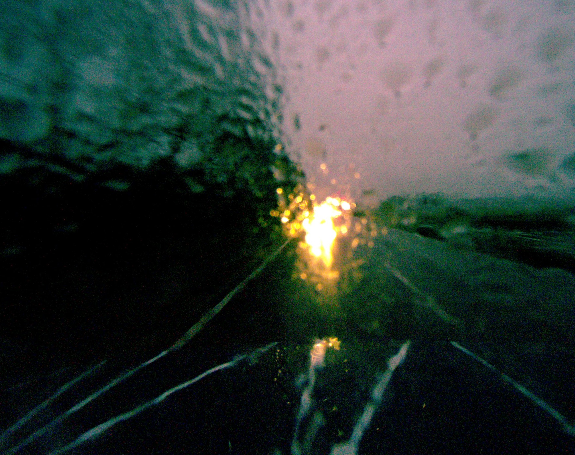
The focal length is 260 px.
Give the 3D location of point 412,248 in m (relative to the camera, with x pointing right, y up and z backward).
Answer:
(5.09, -0.85, -10.09)

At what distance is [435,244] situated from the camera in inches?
444

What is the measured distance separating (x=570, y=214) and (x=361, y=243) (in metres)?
67.9

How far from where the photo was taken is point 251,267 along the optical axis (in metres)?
8.45

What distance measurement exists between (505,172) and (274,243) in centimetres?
1249

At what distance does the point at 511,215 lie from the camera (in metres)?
51.7

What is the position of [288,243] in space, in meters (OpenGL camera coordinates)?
(0.13, -0.76, -12.66)

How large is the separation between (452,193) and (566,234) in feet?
99.7

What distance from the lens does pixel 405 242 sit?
1182 centimetres

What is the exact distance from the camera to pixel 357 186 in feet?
8.32

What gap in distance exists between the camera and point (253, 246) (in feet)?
45.3

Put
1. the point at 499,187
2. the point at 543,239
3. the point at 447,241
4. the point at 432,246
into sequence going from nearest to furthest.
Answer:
the point at 499,187
the point at 432,246
the point at 447,241
the point at 543,239

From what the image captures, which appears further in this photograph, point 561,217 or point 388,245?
point 561,217

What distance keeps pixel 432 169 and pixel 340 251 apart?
776 centimetres

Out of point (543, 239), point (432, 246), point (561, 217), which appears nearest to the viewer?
point (432, 246)

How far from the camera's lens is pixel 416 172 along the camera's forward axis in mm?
2196

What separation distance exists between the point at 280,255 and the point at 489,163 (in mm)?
8328

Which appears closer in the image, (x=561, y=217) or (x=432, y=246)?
(x=432, y=246)

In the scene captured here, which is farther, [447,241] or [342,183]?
[447,241]

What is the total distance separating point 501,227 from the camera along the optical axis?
29.8 meters

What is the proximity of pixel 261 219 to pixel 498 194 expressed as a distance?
106 feet

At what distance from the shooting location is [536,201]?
193 centimetres

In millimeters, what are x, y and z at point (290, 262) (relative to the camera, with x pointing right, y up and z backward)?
(138, -1100, -8319)
